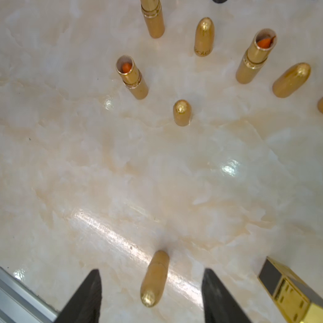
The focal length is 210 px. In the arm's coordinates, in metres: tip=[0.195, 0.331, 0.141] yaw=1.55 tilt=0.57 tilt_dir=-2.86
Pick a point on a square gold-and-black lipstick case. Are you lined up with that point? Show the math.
Square gold-and-black lipstick case: pixel (297, 302)
Where the gripper would land: (174, 228)
Gap right in the picture ≈ 0.091 m
Gap up in the picture ≈ -0.033 m
Picture right, in the arm's axes = (cos(yaw), sin(yaw)) = (cos(1.55), sin(1.55)) = (0.021, 1.000)
Picture up, in the arm's axes = (-sin(yaw), cos(yaw)) = (-1.000, 0.021)
Move = gap right * picture right + gap up * picture up = 0.091 * (0.021, 1.000) + (-0.033) * (-1.000, 0.021) = (0.035, 0.090) m
Target = tip + move = (0.195, 0.331) + (0.035, 0.090) = (0.230, 0.421) m
Length of the move = sqrt(0.035^2 + 0.090^2) = 0.097 m
Lined up (within 0.02 m)? 0.097 >= 0.02, so no
